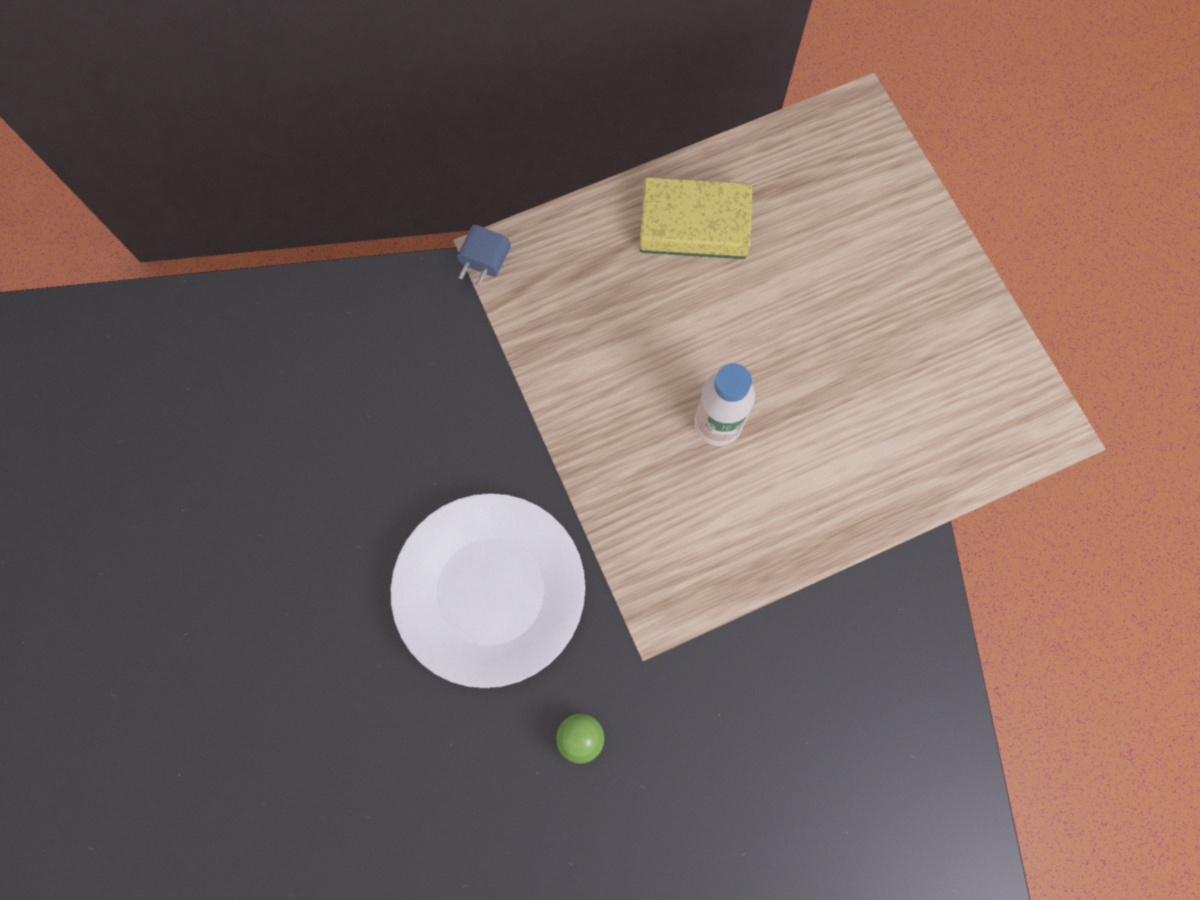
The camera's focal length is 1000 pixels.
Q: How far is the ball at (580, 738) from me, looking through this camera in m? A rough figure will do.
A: 0.82
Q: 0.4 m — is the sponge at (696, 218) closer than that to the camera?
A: No.
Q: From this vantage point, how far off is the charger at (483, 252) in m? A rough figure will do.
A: 0.96
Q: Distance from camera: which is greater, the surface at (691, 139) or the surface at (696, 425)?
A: surface at (691, 139)
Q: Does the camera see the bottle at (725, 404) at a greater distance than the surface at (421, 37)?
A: No.
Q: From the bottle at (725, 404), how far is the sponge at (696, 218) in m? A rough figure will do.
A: 0.22
